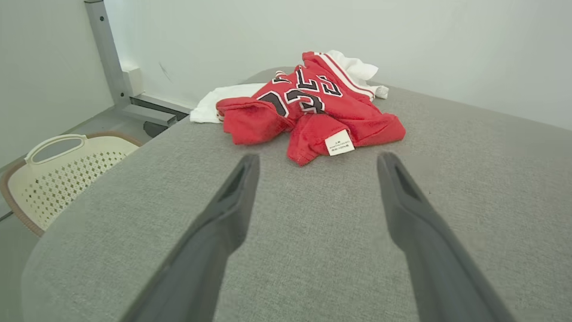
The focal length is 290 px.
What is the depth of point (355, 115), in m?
0.332
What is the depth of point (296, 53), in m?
0.723
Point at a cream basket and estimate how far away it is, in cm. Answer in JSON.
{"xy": [64, 177], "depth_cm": 61.3}
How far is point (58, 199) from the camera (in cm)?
60.8
